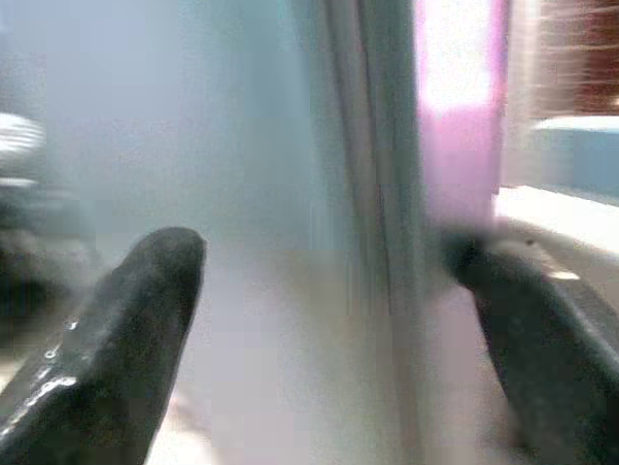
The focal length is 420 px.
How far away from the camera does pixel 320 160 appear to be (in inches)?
3.50

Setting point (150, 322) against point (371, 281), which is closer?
point (150, 322)

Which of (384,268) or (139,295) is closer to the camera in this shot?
(139,295)

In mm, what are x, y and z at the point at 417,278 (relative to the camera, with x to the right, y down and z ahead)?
(25, 11, 97)

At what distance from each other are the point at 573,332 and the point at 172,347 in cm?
6.9

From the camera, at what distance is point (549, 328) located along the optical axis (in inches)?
2.67

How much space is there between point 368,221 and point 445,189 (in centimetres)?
1.8

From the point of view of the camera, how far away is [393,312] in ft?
0.327

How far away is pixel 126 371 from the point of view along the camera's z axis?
0.062m

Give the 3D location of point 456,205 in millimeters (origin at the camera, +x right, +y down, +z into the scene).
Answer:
(33, -6, 93)

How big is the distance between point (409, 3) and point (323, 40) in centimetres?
1.8

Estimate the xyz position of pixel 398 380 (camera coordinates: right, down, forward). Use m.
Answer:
(0.024, 0.040, 0.112)

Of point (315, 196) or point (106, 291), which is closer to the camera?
point (106, 291)

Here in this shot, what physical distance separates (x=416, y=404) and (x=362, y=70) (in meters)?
0.091

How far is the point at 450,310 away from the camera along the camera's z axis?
107 millimetres

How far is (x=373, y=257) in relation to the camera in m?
0.095

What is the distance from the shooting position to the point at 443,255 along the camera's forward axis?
95 mm

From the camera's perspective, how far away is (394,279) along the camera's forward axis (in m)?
0.097

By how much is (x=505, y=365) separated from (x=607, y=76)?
1043 millimetres

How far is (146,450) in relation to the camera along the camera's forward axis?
2.78 inches
